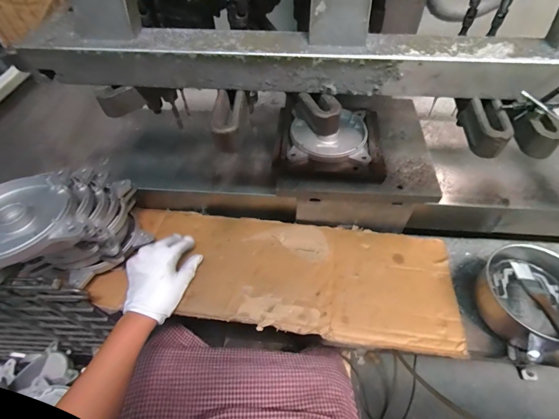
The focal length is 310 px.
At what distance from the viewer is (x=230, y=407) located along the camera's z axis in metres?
0.56

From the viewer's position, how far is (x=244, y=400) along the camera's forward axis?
22.55 inches

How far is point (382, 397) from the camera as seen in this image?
1.11 meters

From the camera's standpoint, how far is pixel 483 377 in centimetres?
114.7

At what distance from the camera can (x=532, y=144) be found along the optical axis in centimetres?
29.7

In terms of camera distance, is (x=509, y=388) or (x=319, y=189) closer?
(x=319, y=189)

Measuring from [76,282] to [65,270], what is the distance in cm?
3.2

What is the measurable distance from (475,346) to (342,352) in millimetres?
693

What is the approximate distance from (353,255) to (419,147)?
0.787 ft

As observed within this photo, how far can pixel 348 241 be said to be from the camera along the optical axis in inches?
22.95

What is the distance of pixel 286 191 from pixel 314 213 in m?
0.09

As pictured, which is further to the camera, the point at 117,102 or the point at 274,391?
the point at 274,391

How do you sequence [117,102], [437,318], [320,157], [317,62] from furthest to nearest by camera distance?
[320,157], [437,318], [117,102], [317,62]

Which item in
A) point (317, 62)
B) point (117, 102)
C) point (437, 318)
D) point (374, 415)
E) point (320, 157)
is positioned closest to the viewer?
point (317, 62)

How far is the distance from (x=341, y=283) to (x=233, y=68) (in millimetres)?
368

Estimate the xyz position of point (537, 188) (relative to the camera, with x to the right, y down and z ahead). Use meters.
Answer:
(0.487, -0.039, 0.580)

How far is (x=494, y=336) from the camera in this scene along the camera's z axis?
1.543 ft

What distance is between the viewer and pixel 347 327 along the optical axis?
1.566ft

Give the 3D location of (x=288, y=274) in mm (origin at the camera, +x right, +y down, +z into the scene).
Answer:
(17, 111, 536)

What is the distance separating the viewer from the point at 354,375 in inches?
40.93

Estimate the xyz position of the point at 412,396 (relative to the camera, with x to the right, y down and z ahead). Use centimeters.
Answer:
(47.3, 66.2, 110.1)

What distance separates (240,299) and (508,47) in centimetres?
46.6

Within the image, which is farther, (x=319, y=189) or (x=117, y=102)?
(x=319, y=189)
